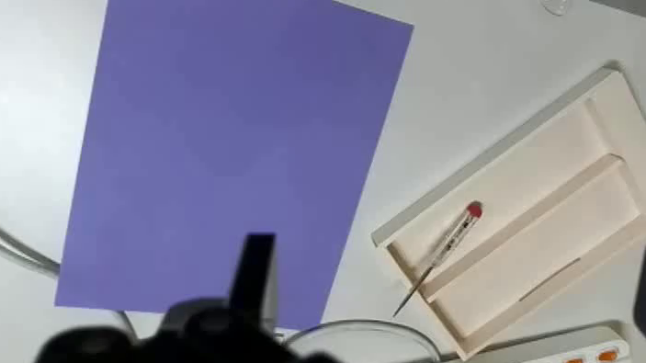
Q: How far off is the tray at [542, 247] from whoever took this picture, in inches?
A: 28.1 inches
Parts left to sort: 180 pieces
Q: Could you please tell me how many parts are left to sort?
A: 180 pieces.
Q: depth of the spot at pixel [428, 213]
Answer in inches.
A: 26.8 inches
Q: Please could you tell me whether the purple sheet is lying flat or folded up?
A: Lying flat.
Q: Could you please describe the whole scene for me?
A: A purple rectangular sheet lies on a white surface, with a pale divided tray to its right and a screwdriver with a red-ended clear handle resting over the tray's edge. Along the bottom there are dark gripper parts, a clear round-rimmed object and part of a white item with orange pieces. A grey cable or tube shows at the left.
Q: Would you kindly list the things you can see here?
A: I can see a purple sheet, a pale divided tray, a screwdriver, a clear round-rimmed object, a grey cable or tube, and a white item with orange pieces.
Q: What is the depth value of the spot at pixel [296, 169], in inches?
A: 25.1 inches
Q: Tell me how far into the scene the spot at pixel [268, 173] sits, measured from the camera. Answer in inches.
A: 24.9 inches
